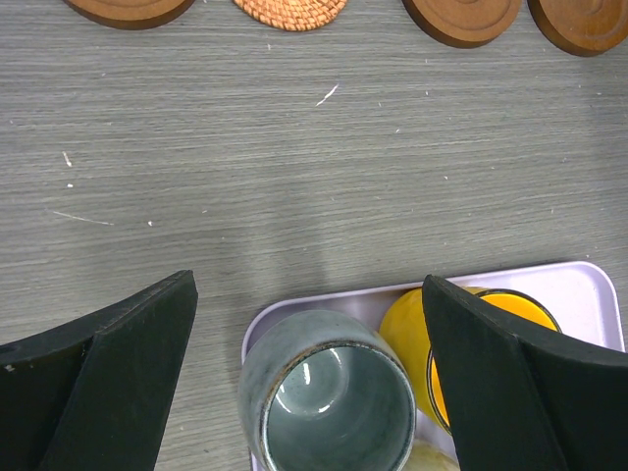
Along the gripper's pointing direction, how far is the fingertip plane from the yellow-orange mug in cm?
Roughly 2.7 cm.
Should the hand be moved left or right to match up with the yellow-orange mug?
From what I can see, right.
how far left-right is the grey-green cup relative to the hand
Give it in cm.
1.0 cm right to line up with the grey-green cup.
